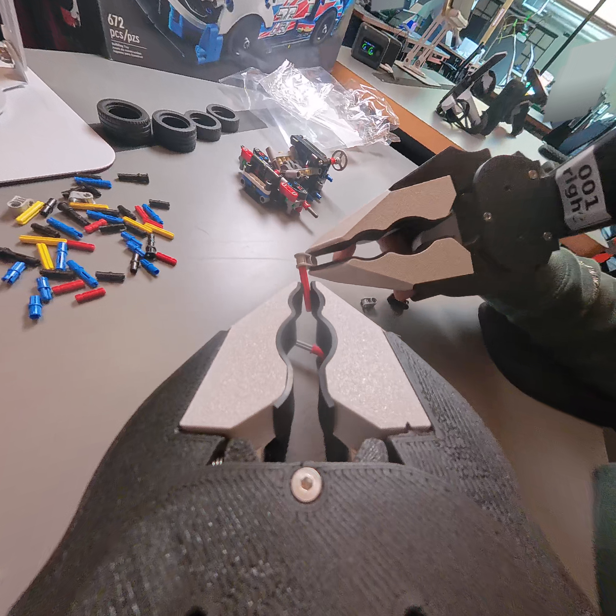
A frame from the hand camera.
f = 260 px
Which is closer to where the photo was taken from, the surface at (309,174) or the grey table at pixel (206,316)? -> The grey table at pixel (206,316)
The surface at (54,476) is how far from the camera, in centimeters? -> 11.9 centimeters
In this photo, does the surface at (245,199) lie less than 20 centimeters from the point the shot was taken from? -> No
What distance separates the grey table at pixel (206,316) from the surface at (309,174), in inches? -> 8.4 inches
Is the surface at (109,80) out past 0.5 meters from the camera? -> No
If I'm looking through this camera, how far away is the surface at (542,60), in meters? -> 3.877 meters
